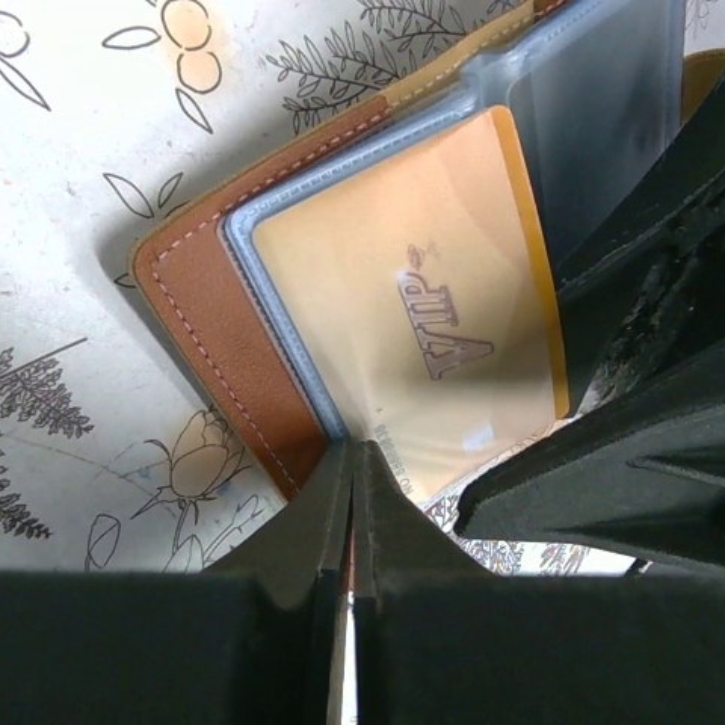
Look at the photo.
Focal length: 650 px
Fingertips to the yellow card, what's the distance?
1.9 inches.

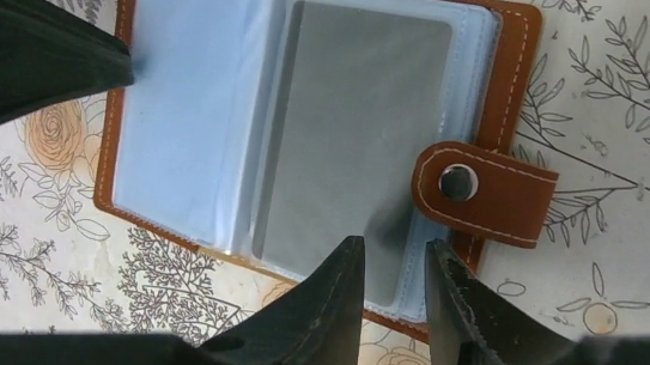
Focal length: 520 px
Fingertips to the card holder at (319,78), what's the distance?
2.2 inches.

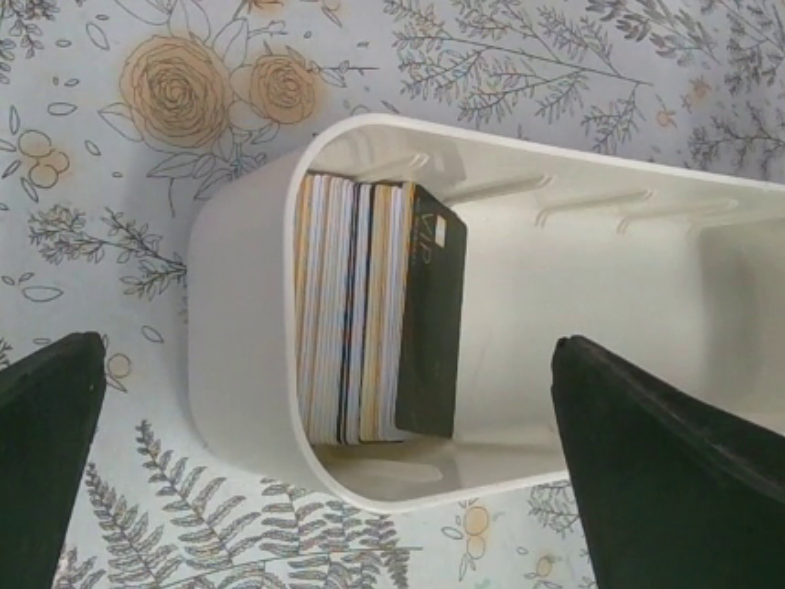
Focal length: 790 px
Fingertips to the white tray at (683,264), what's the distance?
12.0 inches.

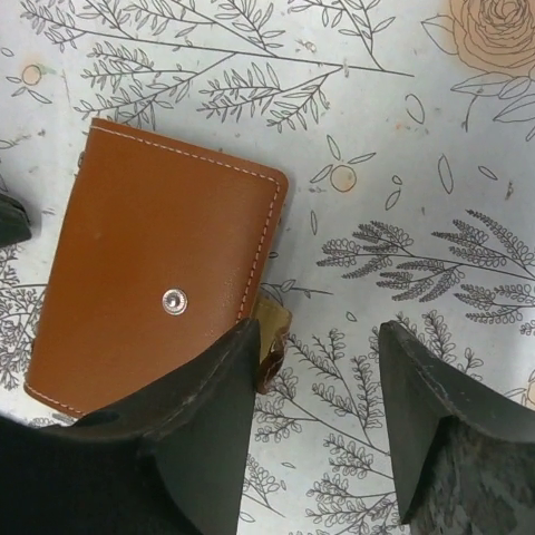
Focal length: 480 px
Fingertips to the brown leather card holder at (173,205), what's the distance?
2.6 inches.

